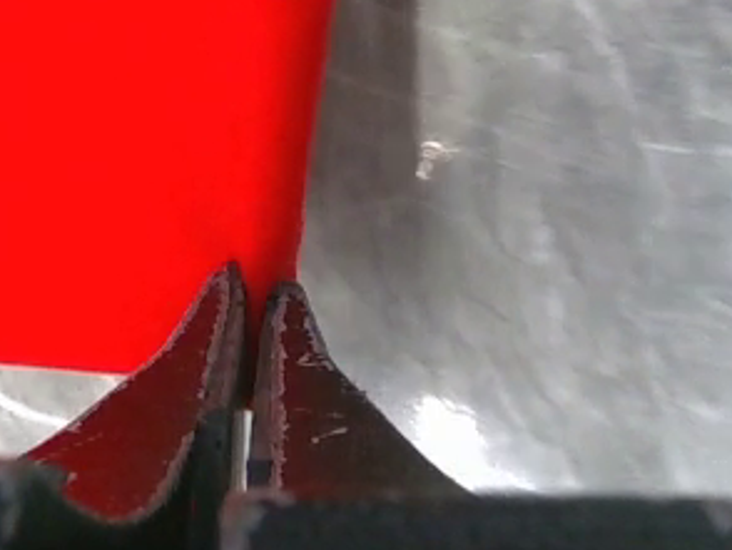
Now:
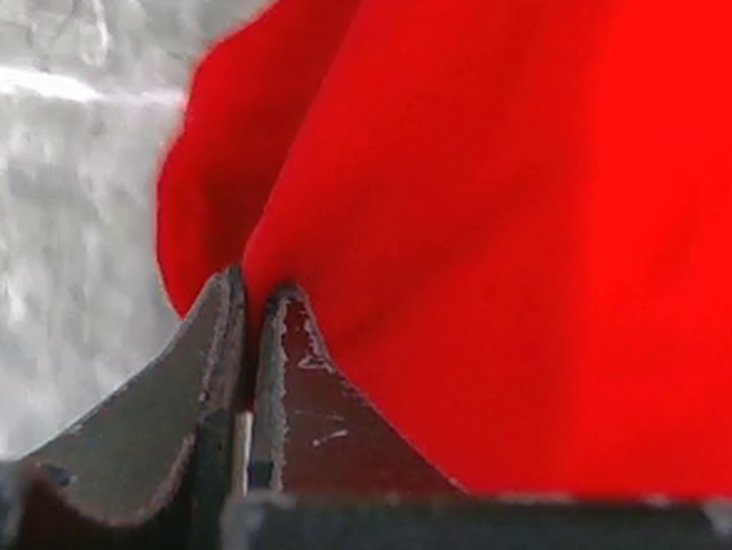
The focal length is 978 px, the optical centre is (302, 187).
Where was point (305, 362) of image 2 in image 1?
on the gripper
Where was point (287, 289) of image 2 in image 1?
on the gripper
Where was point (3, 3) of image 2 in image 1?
out of view
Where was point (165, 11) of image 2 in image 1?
out of view
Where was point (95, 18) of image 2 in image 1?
out of view
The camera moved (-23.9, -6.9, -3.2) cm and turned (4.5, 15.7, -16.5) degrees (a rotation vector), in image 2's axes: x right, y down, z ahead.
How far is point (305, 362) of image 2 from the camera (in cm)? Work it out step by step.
Match in image 1: it moves with the camera, so can't triangulate
Estimated depth ≈ 10.8 cm
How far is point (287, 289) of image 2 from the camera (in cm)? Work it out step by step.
Match in image 1: it moves with the camera, so can't triangulate
Estimated depth ≈ 13.9 cm
